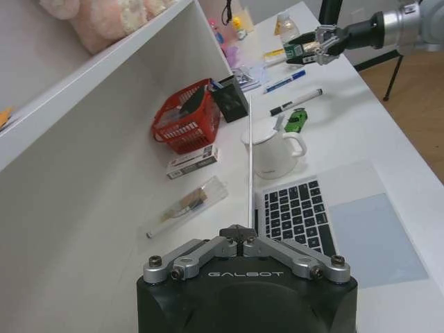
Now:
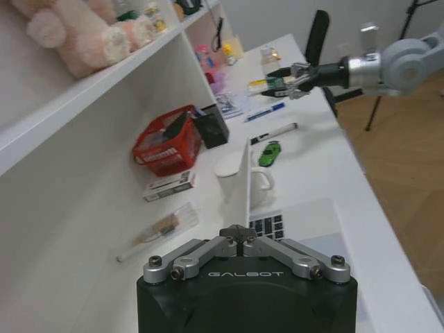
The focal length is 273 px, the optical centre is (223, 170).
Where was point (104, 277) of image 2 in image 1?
[136, 254]
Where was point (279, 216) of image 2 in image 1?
[315, 182]
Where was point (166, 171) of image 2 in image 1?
[187, 147]
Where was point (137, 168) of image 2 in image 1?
[158, 146]
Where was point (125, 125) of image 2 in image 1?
[142, 102]
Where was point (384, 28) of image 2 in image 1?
out of view
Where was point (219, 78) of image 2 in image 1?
[231, 53]
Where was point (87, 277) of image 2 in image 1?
[119, 254]
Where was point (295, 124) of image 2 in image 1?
[320, 90]
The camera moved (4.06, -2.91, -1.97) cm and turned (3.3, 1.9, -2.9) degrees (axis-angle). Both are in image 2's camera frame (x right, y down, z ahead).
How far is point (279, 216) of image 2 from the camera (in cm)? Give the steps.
Same point in image 1: (315, 182)
Lens distortion: small
Without the rotation = (315, 182) rotated by (-3.3, -1.9, 2.9) degrees = (304, 202)
Disparity in x = 304 - 279 = 25 px
Pixels from centre = 304 - 223 = 81 px
Depth = (focal length * move right - pixels from centre * move ahead) / disparity = (273 * 4.06 - 81 * (-1.97)) / 25 = (1108.38 - (-159.57)) / 25 = 1267.95 / 25 = 50.7 cm
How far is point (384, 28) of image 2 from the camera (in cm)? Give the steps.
Same point in image 1: out of view, so can't triangulate
Estimated depth: about 196.4 cm
